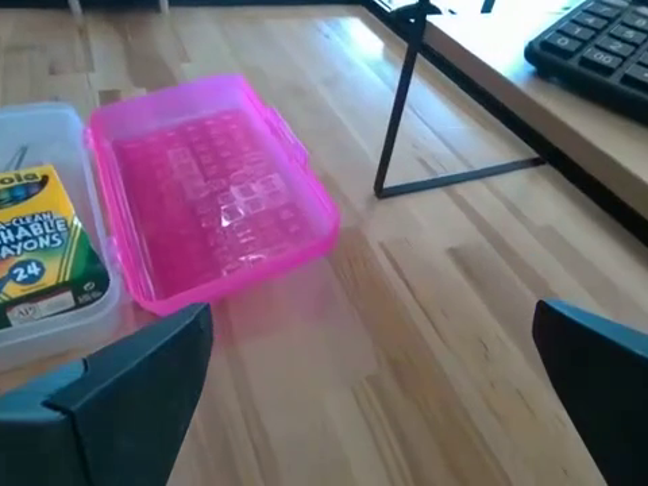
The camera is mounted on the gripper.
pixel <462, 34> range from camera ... 259 mm.
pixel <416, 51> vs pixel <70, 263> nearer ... Pixel <70, 263>.
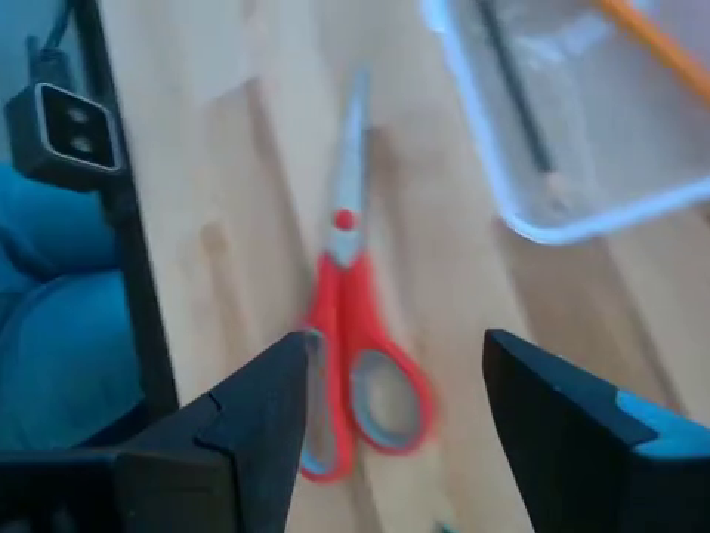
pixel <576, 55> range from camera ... 204 mm.
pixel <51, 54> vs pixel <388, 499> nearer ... Pixel <388, 499>.
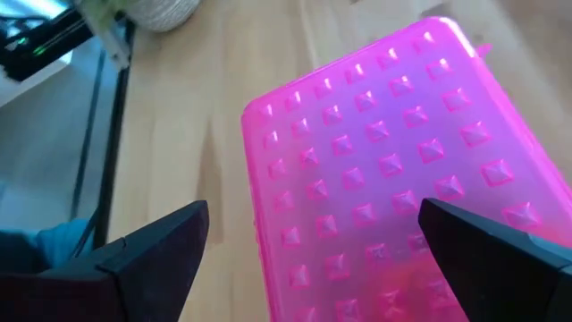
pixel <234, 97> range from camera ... 262 mm.
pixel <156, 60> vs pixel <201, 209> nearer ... Pixel <201, 209>.
